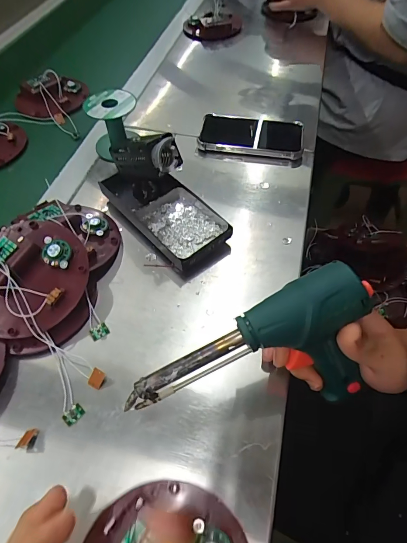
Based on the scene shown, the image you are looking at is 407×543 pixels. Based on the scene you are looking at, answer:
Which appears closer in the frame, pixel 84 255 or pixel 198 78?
pixel 84 255

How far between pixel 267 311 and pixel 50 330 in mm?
210

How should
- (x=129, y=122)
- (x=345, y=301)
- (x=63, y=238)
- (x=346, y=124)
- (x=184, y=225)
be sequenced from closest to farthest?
(x=345, y=301) < (x=63, y=238) < (x=184, y=225) < (x=129, y=122) < (x=346, y=124)

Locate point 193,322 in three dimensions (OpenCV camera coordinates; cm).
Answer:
(-1.0, 5.1, 34.4)

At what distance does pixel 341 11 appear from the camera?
2.239 feet

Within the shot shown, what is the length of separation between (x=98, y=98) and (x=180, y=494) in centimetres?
46.5

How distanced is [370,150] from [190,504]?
877 mm

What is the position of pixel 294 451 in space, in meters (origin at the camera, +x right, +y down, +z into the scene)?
(0.108, 0.213, 0.405)

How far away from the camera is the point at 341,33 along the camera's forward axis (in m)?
0.737

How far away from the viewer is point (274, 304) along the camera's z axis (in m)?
0.238

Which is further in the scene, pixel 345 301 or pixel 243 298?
pixel 243 298

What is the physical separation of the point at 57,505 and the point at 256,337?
158 millimetres

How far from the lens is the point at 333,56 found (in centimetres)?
79.1

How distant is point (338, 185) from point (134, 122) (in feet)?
2.750

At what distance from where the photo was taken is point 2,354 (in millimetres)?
316

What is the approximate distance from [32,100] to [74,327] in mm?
451

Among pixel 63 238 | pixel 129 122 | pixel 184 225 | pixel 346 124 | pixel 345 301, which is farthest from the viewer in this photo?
pixel 346 124

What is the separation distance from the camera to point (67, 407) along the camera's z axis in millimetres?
298

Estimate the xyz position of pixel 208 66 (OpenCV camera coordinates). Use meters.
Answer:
(0.013, -0.491, 0.823)

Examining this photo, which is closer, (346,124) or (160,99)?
(160,99)

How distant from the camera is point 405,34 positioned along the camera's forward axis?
57.4 centimetres

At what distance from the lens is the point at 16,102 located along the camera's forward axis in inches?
23.16

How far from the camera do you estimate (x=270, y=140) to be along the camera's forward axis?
0.557 m
